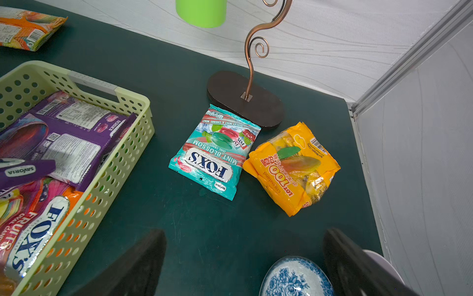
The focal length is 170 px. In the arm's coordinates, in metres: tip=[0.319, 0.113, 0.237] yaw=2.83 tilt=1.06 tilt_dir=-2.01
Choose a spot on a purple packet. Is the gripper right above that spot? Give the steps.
Purple packet: pixel (66, 131)
Spot straight below the gripper: (213, 253)
Offset right in the image ~ -0.258 m
Offset up in the image ~ 0.151 m
Image right, in the arm's axes = (cos(yaw), sin(yaw)) = (cos(2.83), sin(2.83)) = (-0.952, 0.307)
Image up, in the arm's axes = (-sin(yaw), cos(yaw)) = (-0.307, -0.952)
Move = offset right * image right + offset up * image up = -0.258 * (-0.952, 0.307) + 0.151 * (-0.307, -0.952) = (0.199, -0.223) m
Target = tip + move = (0.319, 0.113) + (0.199, -0.223) = (0.518, -0.110) m
Distance to move = sqrt(0.199**2 + (-0.223)**2) = 0.299 m
Lined up (within 0.02 m)? 0.299 >= 0.02, so no
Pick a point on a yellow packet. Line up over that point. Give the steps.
Yellow packet: pixel (291, 163)
Spot straight below the gripper: (213, 253)
Offset right in the image ~ 0.139 m
Offset up in the image ~ 0.148 m
Image right, in the arm's axes = (cos(yaw), sin(yaw)) = (cos(2.83), sin(2.83)) = (-0.952, 0.307)
Image up, in the arm's axes = (-sin(yaw), cos(yaw)) = (-0.307, -0.952)
Move = offset right * image right + offset up * image up = 0.139 * (-0.952, 0.307) + 0.148 * (-0.307, -0.952) = (-0.178, -0.098) m
Target = tip + move = (0.319, 0.113) + (-0.178, -0.098) = (0.141, 0.015) m
Distance to move = sqrt((-0.178)**2 + (-0.098)**2) = 0.203 m
Lined up already (within 0.02 m)? 0.203 >= 0.02, so no
